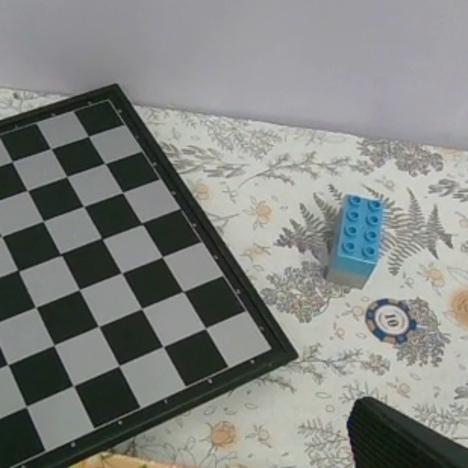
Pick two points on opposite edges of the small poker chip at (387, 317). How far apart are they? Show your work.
True span ~ 3.9 cm
Endpoints: (378, 299), (401, 342)
Apparent span = sqrt((401 - 378)**2 + (342 - 299)**2) = 49 px
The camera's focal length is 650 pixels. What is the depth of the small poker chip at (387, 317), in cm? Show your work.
Depth = focal length * true span / apparent span = 650 * 3.9 / 49 = 51.7 cm
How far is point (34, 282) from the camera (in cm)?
49.9
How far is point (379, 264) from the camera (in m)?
0.549
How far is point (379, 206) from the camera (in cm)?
52.6
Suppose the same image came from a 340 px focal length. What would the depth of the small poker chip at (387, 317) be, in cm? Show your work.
Depth = focal length * true span / apparent span = 340 * 3.9 / 49 = 27.1 cm
